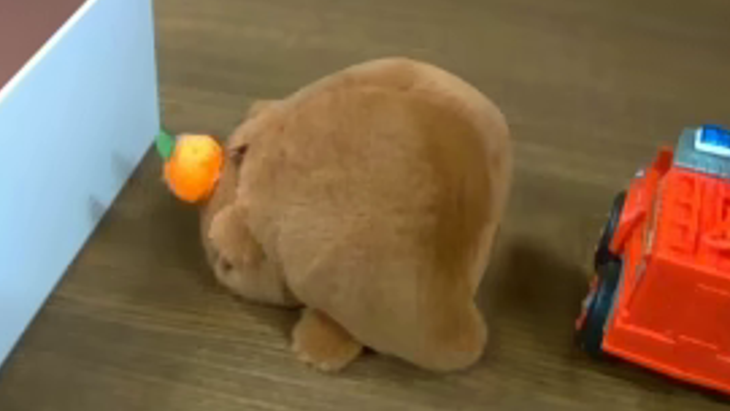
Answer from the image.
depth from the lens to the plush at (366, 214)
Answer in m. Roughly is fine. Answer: 0.27
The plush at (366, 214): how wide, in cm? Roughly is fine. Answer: 10
